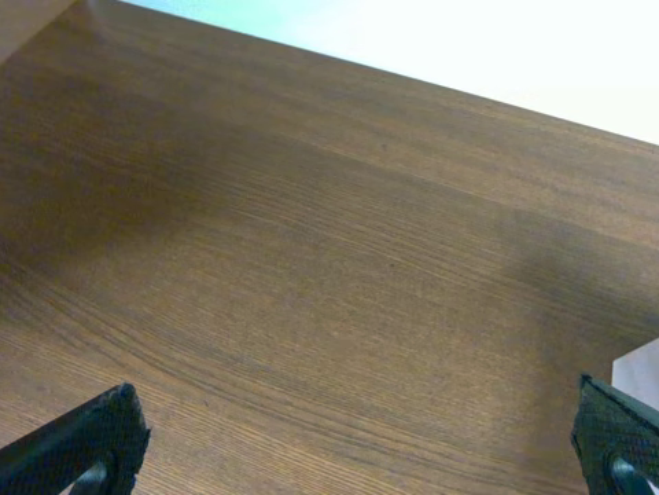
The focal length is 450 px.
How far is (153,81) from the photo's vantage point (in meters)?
0.550

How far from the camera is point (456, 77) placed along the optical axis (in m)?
0.522

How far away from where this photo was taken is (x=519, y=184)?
1.502 feet

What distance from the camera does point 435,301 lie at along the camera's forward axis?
1.297 feet

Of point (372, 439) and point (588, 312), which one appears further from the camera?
point (588, 312)

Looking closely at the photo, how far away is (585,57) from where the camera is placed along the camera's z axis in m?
0.437

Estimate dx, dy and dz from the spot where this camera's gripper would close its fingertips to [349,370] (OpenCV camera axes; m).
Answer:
(0.011, 0.068, 0.273)

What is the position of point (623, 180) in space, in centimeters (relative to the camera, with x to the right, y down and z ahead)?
(31.9, -7.2, 45.7)

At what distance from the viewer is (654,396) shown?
28.9cm

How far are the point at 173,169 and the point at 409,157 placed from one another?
25.1 cm

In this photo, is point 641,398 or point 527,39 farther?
point 527,39

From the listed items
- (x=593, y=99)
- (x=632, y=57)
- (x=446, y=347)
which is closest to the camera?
(x=446, y=347)

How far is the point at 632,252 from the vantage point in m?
0.414

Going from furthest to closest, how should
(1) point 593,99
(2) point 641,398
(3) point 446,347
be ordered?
(1) point 593,99 → (3) point 446,347 → (2) point 641,398

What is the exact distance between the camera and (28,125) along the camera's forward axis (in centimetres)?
51.7

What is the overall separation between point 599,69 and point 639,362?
0.991 feet

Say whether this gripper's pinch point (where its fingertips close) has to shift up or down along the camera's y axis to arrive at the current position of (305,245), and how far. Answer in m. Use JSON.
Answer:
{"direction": "up", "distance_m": 0.036}

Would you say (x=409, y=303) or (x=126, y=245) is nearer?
(x=409, y=303)

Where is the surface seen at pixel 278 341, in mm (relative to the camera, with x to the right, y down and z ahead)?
(-43, 80, 382)

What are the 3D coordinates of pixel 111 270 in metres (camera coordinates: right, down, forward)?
(-0.198, 0.021, 0.422)

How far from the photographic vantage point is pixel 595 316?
1.253 ft

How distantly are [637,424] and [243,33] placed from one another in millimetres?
630

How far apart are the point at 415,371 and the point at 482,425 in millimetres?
66

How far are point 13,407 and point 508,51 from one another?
0.564m

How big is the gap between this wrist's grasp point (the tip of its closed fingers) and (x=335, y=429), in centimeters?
27.2

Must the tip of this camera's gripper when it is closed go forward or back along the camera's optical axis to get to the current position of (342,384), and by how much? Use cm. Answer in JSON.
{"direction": "forward", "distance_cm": 26.7}

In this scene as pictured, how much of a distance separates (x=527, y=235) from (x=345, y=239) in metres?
0.180
